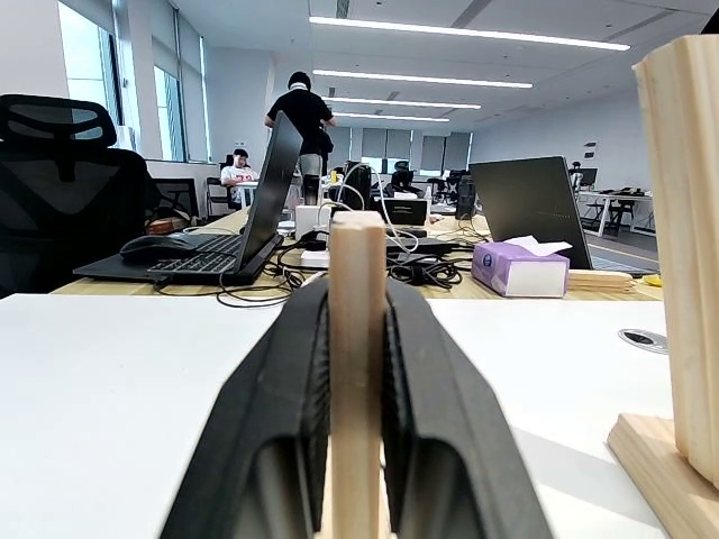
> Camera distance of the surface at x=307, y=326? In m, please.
0.073 m
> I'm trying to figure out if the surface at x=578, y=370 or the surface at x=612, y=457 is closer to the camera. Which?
the surface at x=612, y=457
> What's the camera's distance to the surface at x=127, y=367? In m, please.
0.312 m
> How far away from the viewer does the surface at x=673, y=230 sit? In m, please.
0.159 m
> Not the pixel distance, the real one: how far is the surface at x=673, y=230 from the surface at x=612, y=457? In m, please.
0.158 m
